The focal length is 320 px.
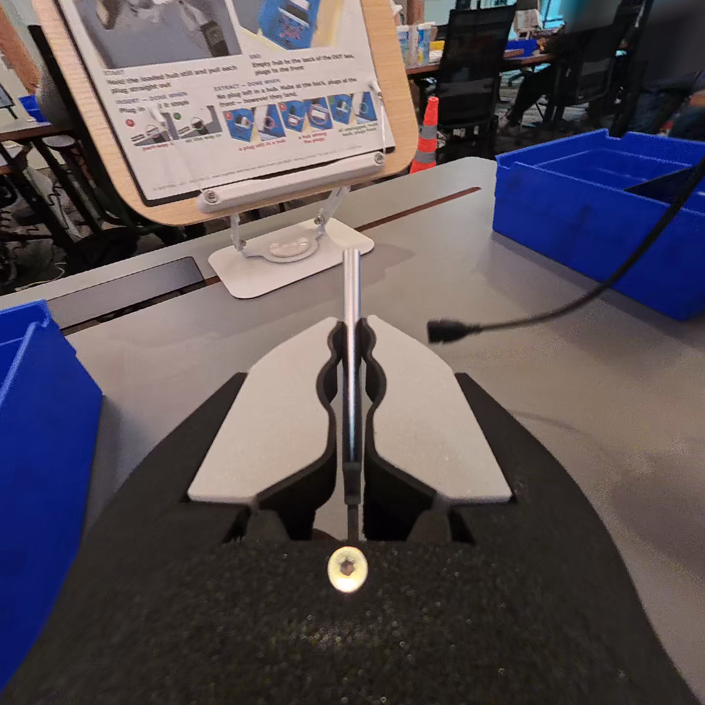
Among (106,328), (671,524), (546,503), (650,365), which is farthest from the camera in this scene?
(106,328)

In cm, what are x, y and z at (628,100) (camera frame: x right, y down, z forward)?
(140.5, -129.2, 160.8)

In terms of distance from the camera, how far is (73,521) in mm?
222

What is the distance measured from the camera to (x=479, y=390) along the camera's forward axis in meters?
0.089

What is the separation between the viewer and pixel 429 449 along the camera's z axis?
7.3 cm

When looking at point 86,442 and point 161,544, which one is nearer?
point 161,544

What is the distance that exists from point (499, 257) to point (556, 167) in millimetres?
185

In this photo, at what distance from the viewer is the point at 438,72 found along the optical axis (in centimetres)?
222.9

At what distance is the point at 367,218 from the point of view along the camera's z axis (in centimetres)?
56.7

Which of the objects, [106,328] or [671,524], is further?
[106,328]

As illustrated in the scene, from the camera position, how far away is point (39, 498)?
19.0 cm

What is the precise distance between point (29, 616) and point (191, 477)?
0.189 meters

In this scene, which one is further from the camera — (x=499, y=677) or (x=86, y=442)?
(x=86, y=442)

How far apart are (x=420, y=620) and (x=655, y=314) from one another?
42.7 cm

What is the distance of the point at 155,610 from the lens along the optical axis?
0.046m

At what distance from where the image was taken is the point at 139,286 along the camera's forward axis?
0.462 meters

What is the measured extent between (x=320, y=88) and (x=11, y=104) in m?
1.595

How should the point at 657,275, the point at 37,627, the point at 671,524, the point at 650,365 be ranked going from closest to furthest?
the point at 37,627 < the point at 671,524 < the point at 650,365 < the point at 657,275

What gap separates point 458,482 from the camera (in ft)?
0.217

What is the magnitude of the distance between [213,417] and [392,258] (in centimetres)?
41.9

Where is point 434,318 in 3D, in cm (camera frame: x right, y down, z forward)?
(9.1, -3.9, 35.7)

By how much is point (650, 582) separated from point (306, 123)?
464 mm

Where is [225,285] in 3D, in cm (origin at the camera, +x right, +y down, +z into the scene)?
(-17.3, -9.3, 43.8)
